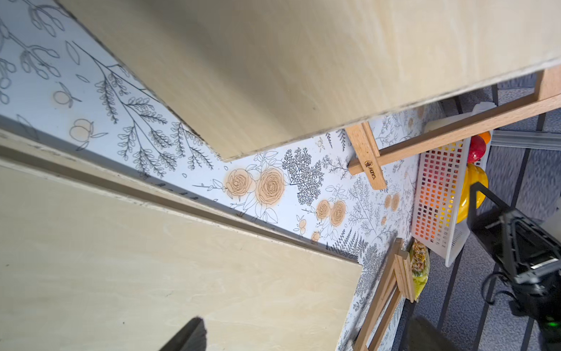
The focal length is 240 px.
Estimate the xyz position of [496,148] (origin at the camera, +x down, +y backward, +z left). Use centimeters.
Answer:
(-7.9, -68.7, -66.6)

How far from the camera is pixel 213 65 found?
12.0 cm

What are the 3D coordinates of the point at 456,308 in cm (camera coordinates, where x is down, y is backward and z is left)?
(36.6, -64.5, -51.8)

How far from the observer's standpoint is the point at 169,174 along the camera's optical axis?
206 millimetres

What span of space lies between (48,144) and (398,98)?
0.198m

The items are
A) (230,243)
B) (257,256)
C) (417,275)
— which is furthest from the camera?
(417,275)

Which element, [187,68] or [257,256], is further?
[257,256]

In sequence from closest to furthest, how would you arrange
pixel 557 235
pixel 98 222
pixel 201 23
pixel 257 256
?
pixel 201 23
pixel 98 222
pixel 257 256
pixel 557 235

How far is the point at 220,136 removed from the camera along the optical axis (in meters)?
0.159

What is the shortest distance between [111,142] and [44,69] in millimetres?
46

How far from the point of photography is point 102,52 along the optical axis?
0.170m

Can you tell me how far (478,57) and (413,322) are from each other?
0.096 metres

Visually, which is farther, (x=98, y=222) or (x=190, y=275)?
(x=190, y=275)

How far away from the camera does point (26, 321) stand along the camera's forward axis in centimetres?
15.2

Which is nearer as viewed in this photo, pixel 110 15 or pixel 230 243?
pixel 110 15

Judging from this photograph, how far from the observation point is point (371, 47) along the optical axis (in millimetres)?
96

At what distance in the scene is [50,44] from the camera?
0.512 ft

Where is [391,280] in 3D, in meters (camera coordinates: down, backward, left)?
(0.236, -0.545, -0.268)

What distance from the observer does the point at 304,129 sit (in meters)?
0.137

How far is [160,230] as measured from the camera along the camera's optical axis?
19.2 cm

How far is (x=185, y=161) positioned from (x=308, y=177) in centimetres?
15.6

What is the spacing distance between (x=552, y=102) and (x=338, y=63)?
0.877 ft

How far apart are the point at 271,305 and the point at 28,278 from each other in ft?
0.686
